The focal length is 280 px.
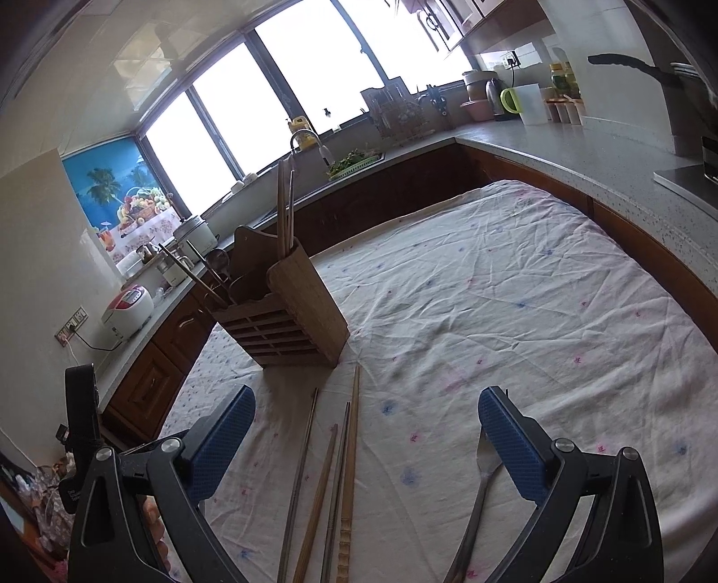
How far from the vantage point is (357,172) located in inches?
46.25

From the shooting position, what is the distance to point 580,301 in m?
0.216

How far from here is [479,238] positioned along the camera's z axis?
0.388 m

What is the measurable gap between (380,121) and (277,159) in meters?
0.883

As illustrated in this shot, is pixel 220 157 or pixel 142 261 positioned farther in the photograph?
pixel 220 157

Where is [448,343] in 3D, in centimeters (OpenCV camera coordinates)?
(8.4, 3.6, 26.8)

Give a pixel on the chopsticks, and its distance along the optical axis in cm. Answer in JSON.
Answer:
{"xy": [337, 473], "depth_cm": 20.6}

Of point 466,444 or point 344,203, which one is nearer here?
point 466,444

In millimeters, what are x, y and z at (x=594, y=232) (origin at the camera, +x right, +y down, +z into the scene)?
(310, -102, 267)

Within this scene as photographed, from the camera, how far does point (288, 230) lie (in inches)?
10.96

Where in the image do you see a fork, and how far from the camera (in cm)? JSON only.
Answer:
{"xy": [478, 493], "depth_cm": 14.6}

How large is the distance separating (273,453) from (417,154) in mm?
1222

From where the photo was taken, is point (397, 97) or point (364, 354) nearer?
point (364, 354)

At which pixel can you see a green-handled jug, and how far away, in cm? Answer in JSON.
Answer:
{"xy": [522, 103], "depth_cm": 65.5}

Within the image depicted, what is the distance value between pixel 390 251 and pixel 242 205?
1.786 m

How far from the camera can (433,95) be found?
1153 mm

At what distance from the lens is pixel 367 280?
0.441m

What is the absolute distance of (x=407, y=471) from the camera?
0.610 feet

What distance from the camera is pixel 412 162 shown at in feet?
3.630

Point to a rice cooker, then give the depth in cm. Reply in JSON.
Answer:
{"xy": [127, 309], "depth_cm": 95.5}

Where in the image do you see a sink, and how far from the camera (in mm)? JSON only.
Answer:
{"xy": [366, 164], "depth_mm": 1246}

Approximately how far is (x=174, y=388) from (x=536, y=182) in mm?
1439
